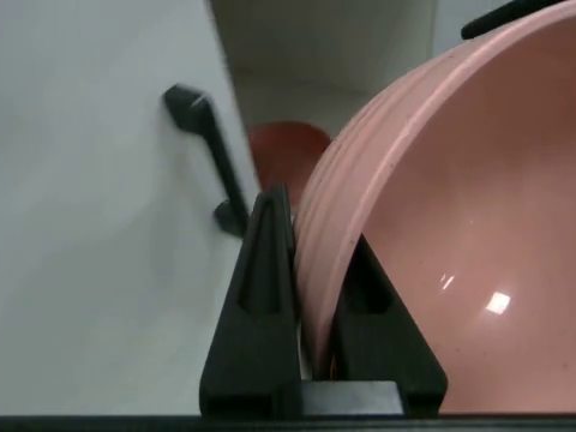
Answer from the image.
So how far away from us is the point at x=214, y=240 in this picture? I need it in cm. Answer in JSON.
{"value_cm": 24}
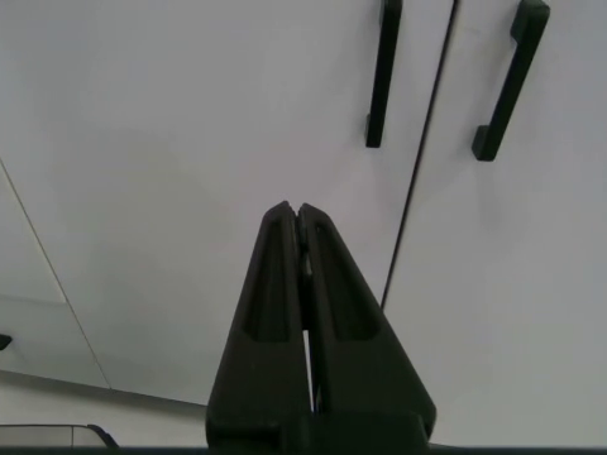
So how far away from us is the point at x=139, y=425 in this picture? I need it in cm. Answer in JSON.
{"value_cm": 67}
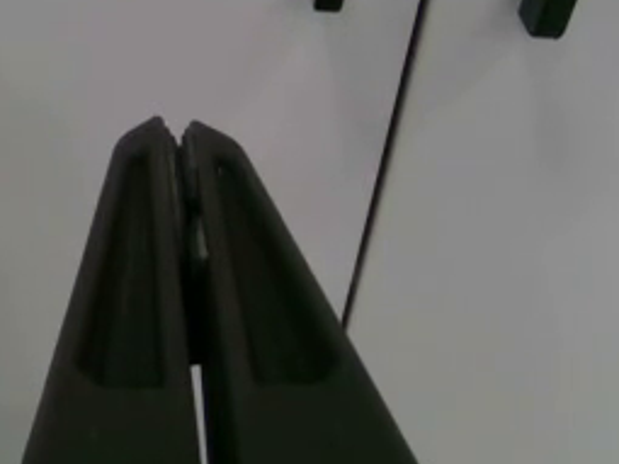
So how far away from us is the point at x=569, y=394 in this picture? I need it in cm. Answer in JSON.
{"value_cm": 45}
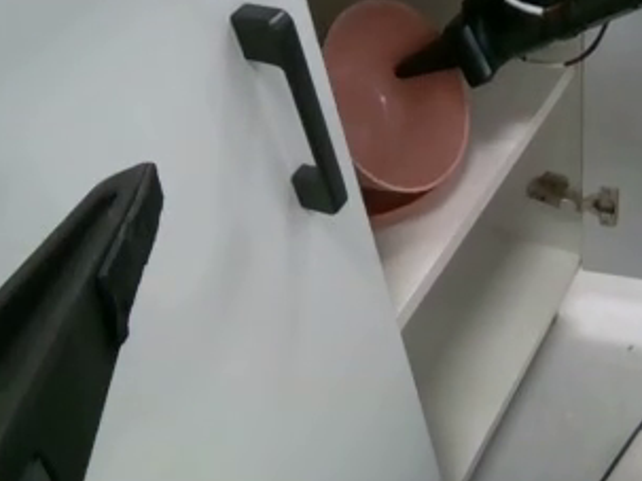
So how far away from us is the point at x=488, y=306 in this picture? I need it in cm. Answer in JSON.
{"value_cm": 80}
